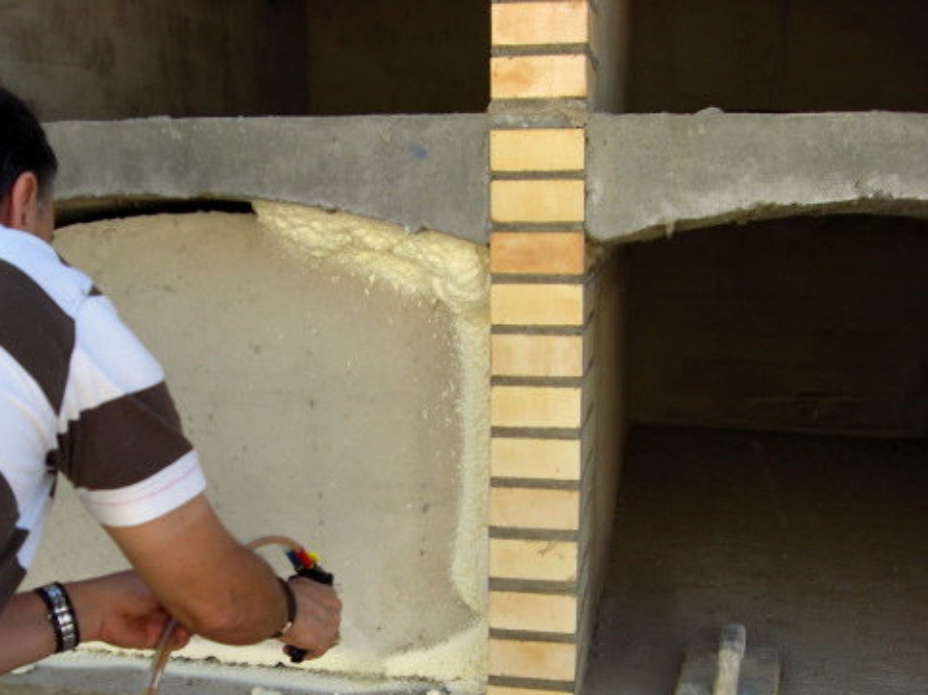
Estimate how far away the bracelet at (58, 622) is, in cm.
134.0
